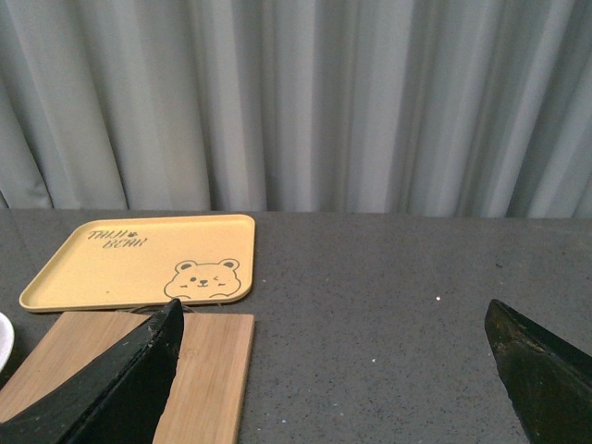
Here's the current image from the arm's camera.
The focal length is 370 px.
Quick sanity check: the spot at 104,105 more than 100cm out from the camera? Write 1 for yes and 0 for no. 0
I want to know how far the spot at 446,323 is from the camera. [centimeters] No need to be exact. I'd estimate 46cm.
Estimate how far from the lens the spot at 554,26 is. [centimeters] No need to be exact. I'd estimate 54cm.
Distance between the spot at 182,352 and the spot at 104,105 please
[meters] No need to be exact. It comes to 0.47m.
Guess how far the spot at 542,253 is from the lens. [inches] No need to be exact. 23in or so.
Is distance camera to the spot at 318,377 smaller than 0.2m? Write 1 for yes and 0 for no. 0
